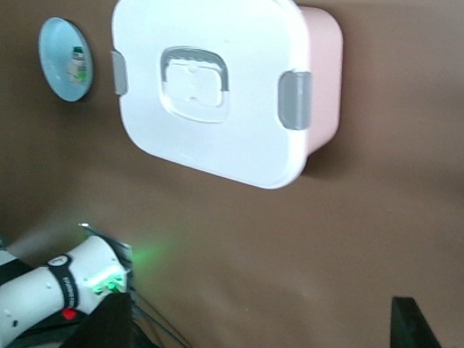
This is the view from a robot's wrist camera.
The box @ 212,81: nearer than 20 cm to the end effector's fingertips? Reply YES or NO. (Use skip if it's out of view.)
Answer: NO
